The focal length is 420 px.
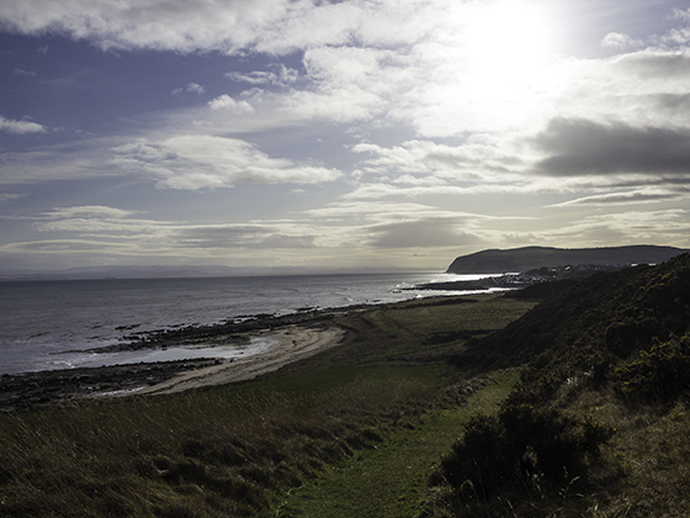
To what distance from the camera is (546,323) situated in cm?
2912

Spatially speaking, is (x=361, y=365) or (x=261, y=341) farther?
(x=261, y=341)

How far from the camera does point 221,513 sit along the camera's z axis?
8.77 metres

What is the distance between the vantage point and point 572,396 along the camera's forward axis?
1433 centimetres

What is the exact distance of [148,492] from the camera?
8772 mm

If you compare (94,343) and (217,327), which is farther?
(217,327)

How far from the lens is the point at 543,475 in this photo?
822 cm

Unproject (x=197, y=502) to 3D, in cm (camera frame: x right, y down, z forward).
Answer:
(-316, 524, 895)

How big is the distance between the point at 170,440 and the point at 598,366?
1439 centimetres

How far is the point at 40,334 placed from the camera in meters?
63.9

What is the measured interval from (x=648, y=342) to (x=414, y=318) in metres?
48.6

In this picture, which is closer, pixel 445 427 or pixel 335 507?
pixel 335 507

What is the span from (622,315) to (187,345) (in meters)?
49.6

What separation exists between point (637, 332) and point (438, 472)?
1229 centimetres

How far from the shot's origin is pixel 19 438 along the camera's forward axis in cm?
1331

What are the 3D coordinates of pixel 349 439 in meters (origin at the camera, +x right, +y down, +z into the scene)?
(0.15, 6.35, 14.60)

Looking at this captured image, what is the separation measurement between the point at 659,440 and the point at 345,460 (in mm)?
8463

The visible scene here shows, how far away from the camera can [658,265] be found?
25050mm

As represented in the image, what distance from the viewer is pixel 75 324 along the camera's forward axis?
75.4 meters

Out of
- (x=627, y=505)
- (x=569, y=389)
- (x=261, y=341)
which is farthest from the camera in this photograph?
(x=261, y=341)

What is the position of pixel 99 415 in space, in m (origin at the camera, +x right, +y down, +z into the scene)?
(-9.58, 6.10, 16.26)

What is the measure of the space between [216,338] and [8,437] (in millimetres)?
47649

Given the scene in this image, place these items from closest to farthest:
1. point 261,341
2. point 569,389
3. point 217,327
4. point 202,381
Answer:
point 569,389 < point 202,381 < point 261,341 < point 217,327
